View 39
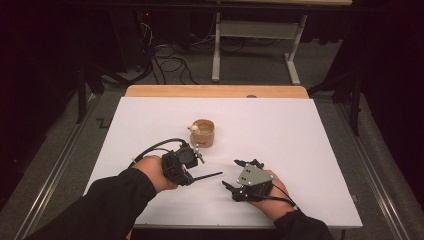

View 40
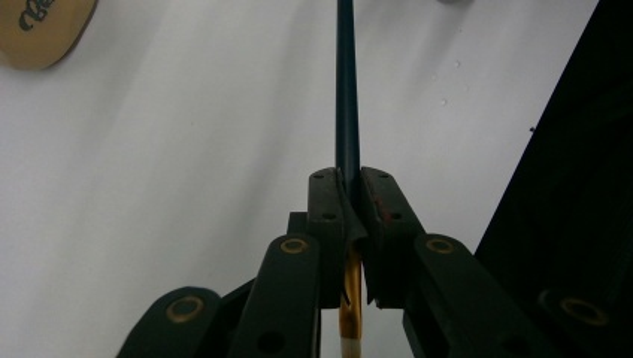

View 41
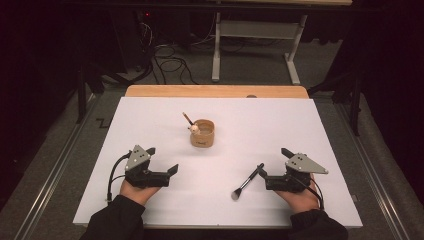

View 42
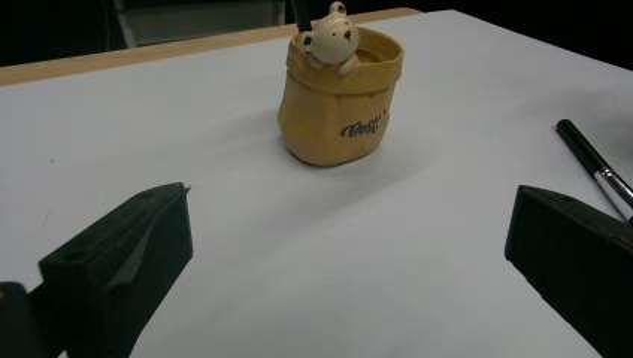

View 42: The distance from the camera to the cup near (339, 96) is 201 millimeters.
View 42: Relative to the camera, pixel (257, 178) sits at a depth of 227 millimeters.
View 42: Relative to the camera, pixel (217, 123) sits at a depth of 273 millimeters.
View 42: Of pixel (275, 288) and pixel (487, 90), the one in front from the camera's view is pixel (275, 288).
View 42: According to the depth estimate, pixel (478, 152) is 269 millimeters from the camera.
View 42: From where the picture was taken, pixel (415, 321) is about 160 millimeters away.
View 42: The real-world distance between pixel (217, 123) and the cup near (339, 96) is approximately 122 millimeters.
